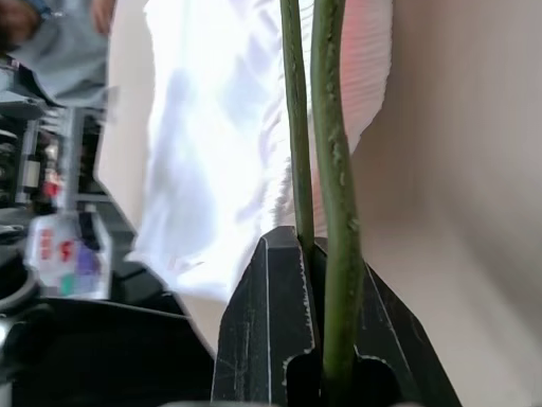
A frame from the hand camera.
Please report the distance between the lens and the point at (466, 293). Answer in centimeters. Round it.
13 centimeters
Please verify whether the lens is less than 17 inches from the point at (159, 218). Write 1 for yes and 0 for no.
1
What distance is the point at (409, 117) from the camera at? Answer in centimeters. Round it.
15 centimeters
